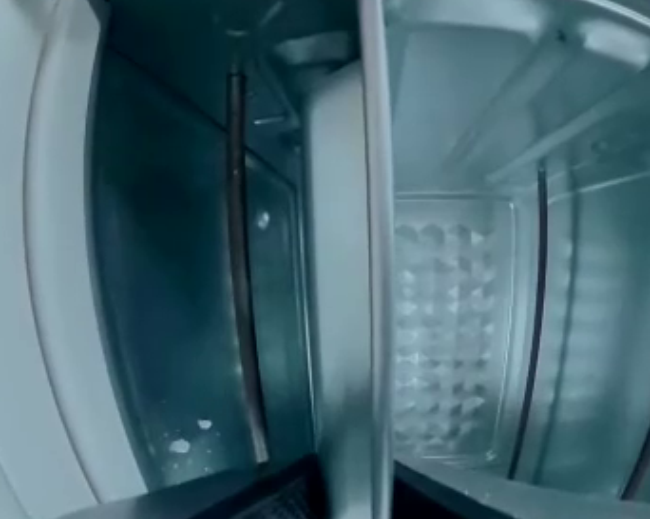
1. Is pixel (84, 310) nearer to the camera than pixel (438, 335), or the other way round?
Pixel (84, 310).
2. By how much does the camera's distance to pixel (567, 172) exceed its distance to pixel (327, 518)? Measure in cm.
About 9.4 centimeters.
3. Report the depth value at pixel (489, 183). Measure in cm.
About 22.9 centimeters.
4. Is pixel (375, 440) more remote from the camera than pixel (519, 276)? Yes or no?
No.
